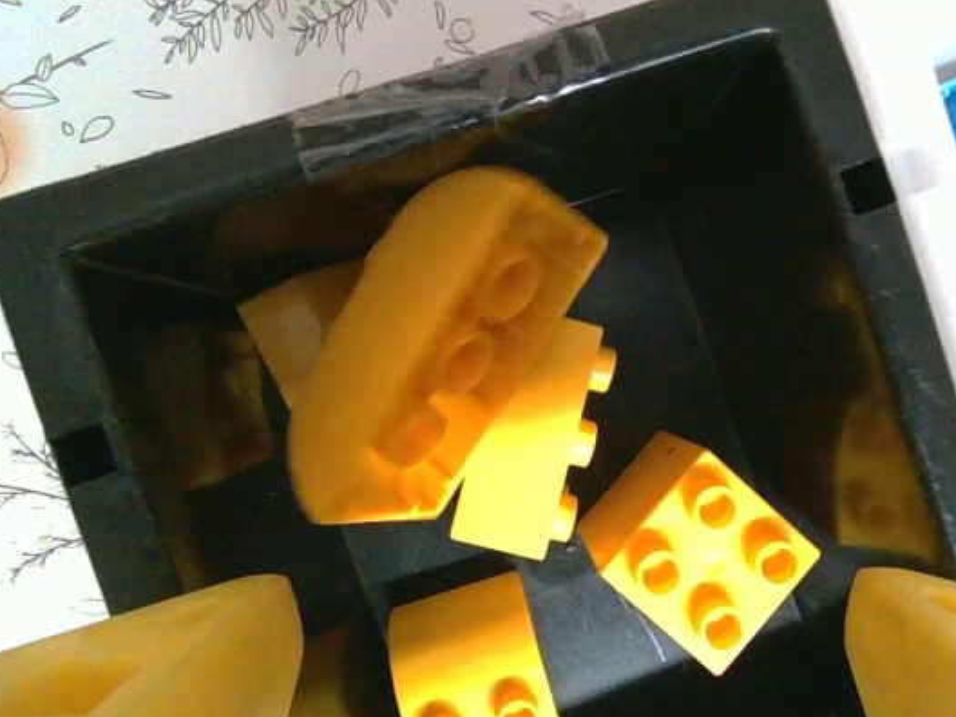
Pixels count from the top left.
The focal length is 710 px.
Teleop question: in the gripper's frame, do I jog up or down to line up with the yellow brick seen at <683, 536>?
Down
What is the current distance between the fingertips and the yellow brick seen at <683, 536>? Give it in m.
Approx. 0.049 meters
